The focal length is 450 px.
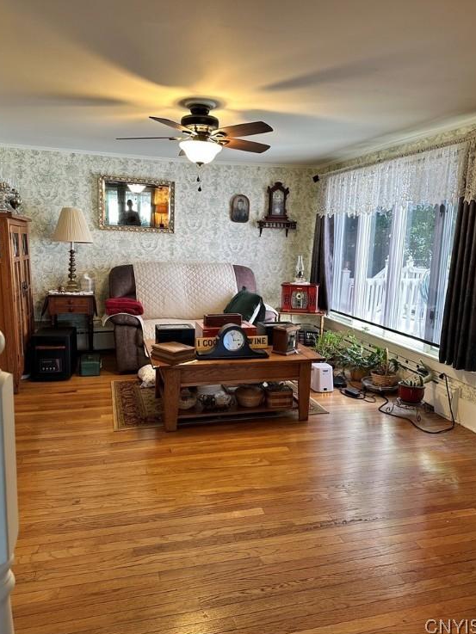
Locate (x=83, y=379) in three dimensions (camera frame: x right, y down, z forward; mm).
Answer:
(-1553, 630, 4528)

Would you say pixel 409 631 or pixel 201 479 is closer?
pixel 409 631

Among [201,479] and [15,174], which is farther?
[15,174]

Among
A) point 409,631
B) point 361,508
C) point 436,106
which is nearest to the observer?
point 409,631

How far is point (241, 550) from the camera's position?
2.11 metres

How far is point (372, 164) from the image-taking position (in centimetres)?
466

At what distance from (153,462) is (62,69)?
7.92 feet

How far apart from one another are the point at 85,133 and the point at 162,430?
286 cm

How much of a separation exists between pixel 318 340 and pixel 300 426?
1811 millimetres

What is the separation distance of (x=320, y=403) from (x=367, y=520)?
5.65 ft

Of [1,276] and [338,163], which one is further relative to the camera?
[338,163]

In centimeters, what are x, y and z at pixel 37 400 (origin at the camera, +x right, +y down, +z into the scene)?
(-174, 72, 391)

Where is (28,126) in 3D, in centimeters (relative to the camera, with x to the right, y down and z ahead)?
(-189, -171, 406)

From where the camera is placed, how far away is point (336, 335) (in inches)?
199

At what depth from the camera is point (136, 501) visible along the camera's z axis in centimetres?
247

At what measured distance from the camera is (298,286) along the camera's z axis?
17.6 ft

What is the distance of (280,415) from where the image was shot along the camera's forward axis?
3721 mm

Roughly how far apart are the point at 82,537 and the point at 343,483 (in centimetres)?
149

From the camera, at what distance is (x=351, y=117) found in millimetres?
3510

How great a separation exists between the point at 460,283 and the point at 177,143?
2.97 m

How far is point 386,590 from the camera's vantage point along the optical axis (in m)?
1.90

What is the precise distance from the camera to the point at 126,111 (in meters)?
3.40

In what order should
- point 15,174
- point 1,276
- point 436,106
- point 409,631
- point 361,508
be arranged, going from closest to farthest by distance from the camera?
point 409,631
point 361,508
point 436,106
point 1,276
point 15,174
